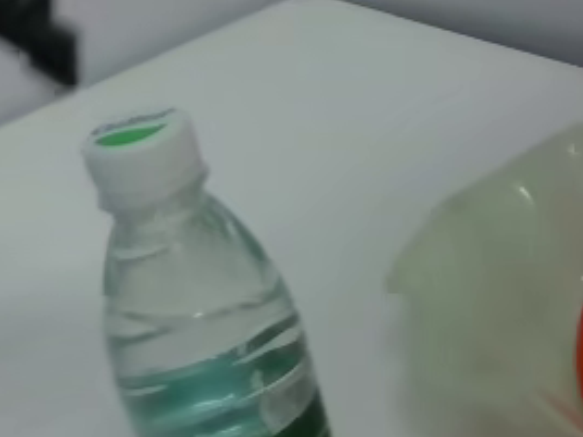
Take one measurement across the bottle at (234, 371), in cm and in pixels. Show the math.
True size: about 5.7 cm
Edges: (125, 408), (304, 348)
Size in the image = sqrt((304 - 125)^2 + (408 - 348)^2) = 189 px
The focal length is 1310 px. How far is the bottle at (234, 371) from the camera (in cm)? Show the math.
Distance from the camera = focal length * true size / size in the image = 1310 * 5.7 / 189 = 39.5 cm
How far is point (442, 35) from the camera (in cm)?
86.2
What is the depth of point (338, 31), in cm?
92.5
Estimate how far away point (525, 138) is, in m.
0.70
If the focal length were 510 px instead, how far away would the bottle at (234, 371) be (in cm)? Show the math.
Distance from the camera = focal length * true size / size in the image = 510 * 5.7 / 189 = 15.4 cm
